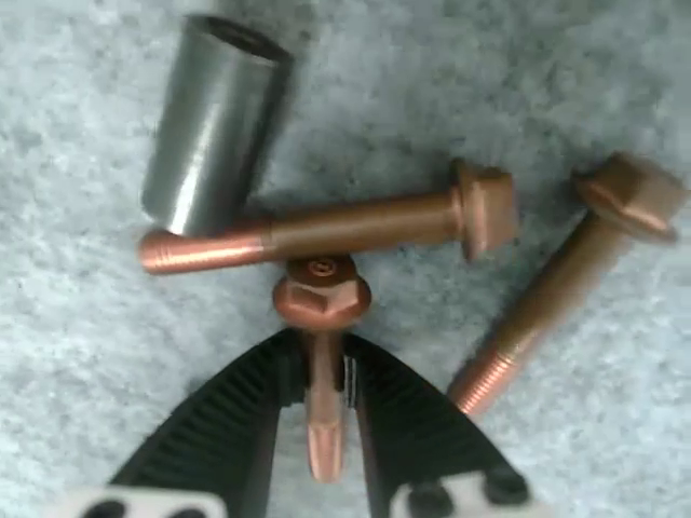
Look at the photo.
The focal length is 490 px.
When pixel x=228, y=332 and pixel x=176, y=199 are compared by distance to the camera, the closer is pixel x=176, y=199.
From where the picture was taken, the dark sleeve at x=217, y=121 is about 7.8 cm away.
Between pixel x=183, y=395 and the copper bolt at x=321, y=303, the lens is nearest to the copper bolt at x=321, y=303.
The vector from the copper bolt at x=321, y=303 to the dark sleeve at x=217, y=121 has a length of 3.8 cm.
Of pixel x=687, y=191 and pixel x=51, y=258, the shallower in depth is pixel x=687, y=191.
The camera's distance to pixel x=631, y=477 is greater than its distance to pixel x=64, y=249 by 3.6 cm.
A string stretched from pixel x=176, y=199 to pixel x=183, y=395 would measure 6.8 cm.
